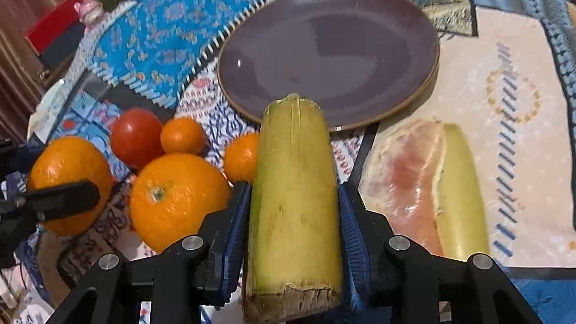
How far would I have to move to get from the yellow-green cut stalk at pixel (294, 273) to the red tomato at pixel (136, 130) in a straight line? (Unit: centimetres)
16.5 cm

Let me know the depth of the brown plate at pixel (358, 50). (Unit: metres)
0.235 m

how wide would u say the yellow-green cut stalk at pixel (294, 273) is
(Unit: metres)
0.031 m

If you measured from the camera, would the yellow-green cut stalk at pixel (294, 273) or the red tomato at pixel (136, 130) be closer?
the yellow-green cut stalk

